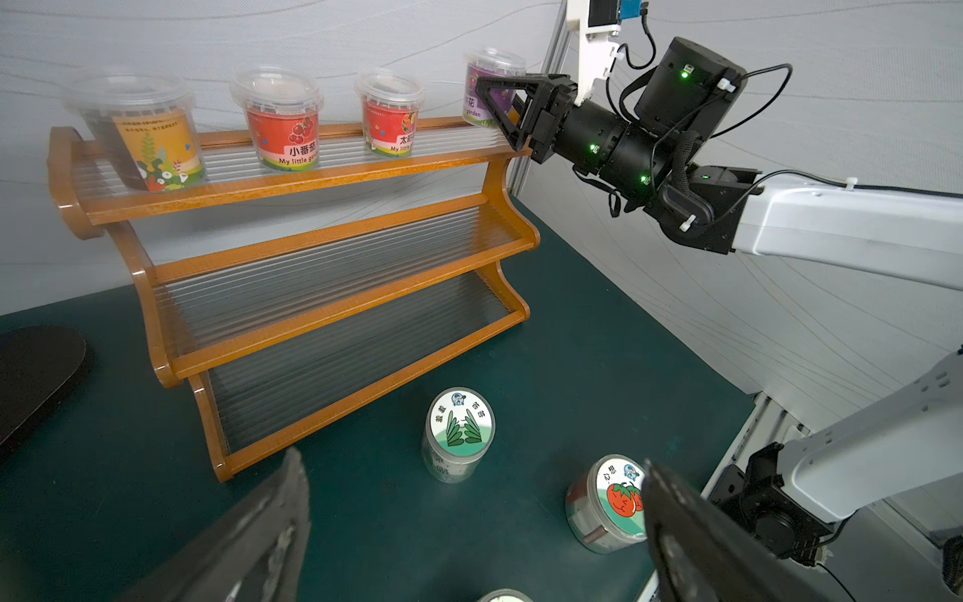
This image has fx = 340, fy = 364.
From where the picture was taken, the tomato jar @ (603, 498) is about 0.382 metres away.
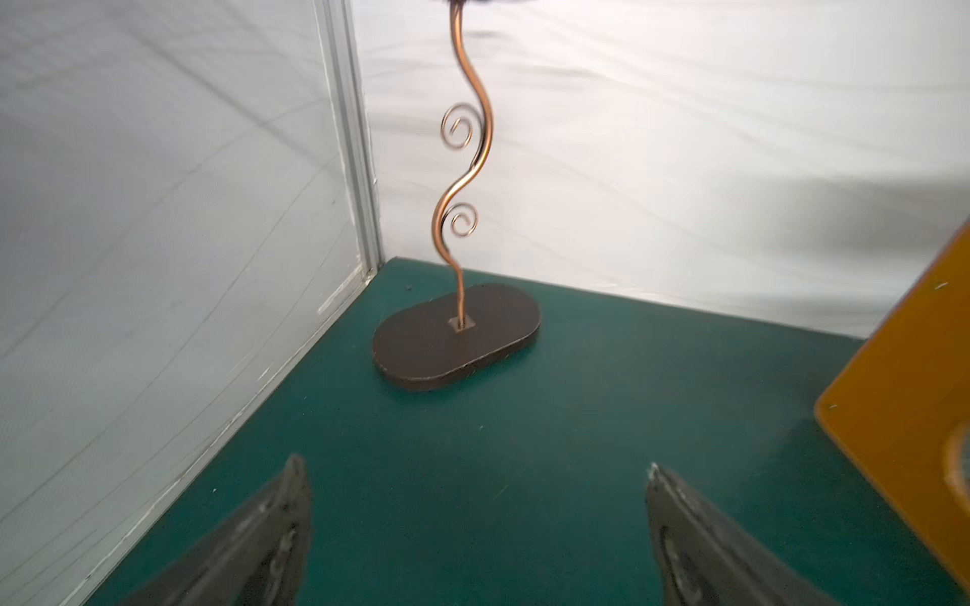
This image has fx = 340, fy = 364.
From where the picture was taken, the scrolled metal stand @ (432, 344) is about 0.386 metres away.
